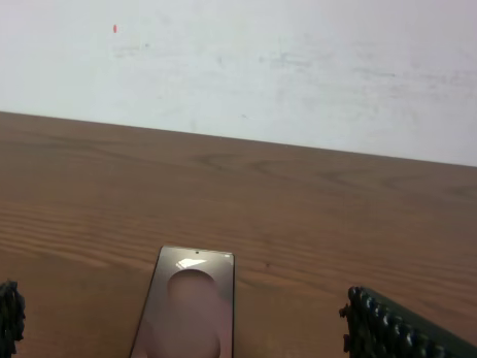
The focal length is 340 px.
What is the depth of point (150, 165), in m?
0.501
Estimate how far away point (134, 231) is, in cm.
37.2
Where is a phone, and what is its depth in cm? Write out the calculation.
Position in the image: (184, 334)
Edge pixels: (143, 308), (232, 311)
Span in pixels = √((232 − 143)² + (311 − 308)²) = 89 px
Actual span ≈ 7.7 cm
Distance from the camera = focal length × actual span / span in pixels = 340 × 7.7 / 89 = 29.4 cm
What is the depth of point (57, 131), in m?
0.577
